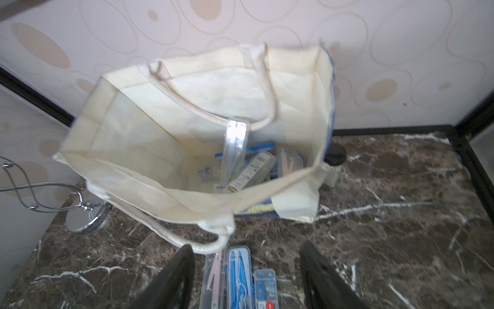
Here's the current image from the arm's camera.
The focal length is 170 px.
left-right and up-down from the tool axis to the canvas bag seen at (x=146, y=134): 21 cm to the left / 4 cm down
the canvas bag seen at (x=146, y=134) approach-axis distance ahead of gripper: 27 cm
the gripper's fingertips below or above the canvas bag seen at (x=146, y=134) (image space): below
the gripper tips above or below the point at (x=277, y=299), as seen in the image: above
